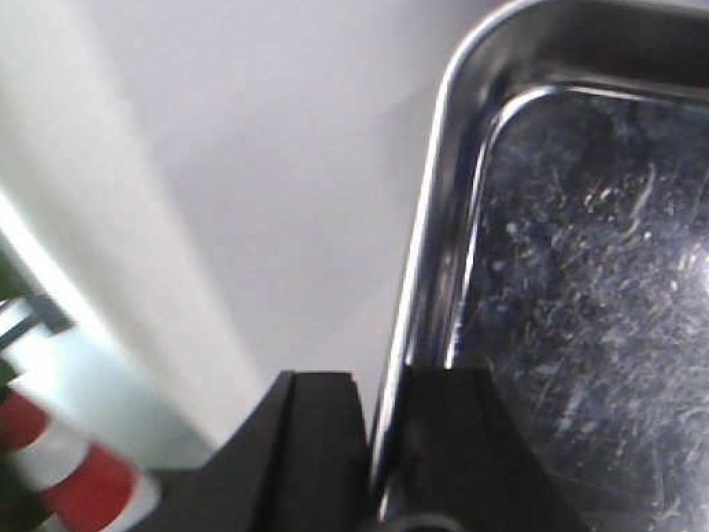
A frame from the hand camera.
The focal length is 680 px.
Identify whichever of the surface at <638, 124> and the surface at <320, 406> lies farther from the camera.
That would be the surface at <638, 124>.
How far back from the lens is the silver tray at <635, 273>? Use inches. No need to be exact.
Estimated at 6 inches.
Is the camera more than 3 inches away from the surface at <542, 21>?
Yes
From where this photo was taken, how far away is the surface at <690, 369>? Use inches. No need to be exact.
Depth: 6 inches.
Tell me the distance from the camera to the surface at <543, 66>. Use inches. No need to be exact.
Close to 6 inches.
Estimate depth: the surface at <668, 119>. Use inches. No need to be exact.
Depth: 6 inches.
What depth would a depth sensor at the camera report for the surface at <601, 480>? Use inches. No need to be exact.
Estimated at 6 inches.
